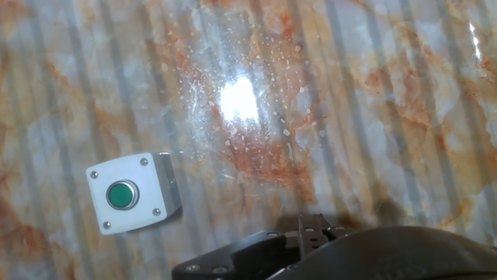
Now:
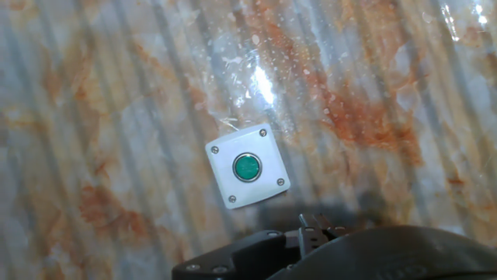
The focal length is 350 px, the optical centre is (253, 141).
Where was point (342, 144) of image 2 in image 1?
[240, 176]
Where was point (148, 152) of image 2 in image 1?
[49, 168]
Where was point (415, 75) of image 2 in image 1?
[314, 115]
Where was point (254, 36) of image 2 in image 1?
[163, 65]
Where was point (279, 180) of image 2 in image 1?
[155, 210]
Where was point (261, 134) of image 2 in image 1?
[142, 163]
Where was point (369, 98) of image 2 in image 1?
[269, 134]
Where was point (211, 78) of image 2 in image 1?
[118, 101]
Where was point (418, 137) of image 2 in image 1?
[312, 176]
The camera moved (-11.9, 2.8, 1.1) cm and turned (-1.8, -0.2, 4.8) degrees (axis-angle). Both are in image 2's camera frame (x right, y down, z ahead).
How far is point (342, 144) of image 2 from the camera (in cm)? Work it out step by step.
Same point in image 1: (240, 176)
Lens distortion: small
Without the rotation = (240, 176) rotated by (1.8, 0.2, -4.8) degrees = (244, 166)
Parallax in x = 244 - 342 = -98 px
Pixels from centre = 244 - 253 = -9 px
Depth = (focal length * move right - pixels from centre * move ahead) / parallax = (350 * (-11.9) - (-9) * 1.1) / (-98) = (-4165 - (-9.9)) / (-98) = -4155.1 / (-98) = 42.4 cm
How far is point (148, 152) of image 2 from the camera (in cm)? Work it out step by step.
Same point in image 1: (49, 168)
Lens distortion: small
Without the rotation = (49, 168) rotated by (1.8, 0.2, -4.8) degrees = (54, 174)
Parallax in x = 54 - 148 = -94 px
Pixels from centre = 54 - 253 = -199 px
Depth = (focal length * move right - pixels from centre * move ahead) / parallax = (350 * (-11.9) - (-199) * 1.1) / (-94) = (-4165 - (-218.9)) / (-94) = -3946.1 / (-94) = 42.0 cm
